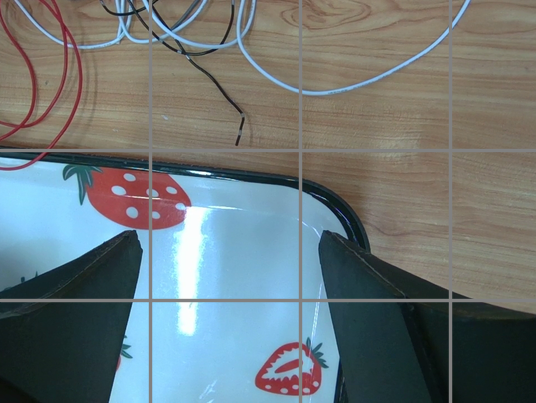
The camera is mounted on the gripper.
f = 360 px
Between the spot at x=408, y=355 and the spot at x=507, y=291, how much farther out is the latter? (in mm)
117 mm.
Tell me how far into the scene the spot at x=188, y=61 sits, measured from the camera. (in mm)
204 mm.
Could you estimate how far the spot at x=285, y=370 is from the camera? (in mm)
205 mm.
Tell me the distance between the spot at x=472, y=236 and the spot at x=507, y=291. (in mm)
32 mm.
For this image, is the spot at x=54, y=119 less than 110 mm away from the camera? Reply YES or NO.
NO.
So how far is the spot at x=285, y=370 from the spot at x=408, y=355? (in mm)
143 mm.
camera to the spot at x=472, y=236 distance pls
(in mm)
195 mm.
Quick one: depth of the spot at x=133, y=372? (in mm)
215 mm.
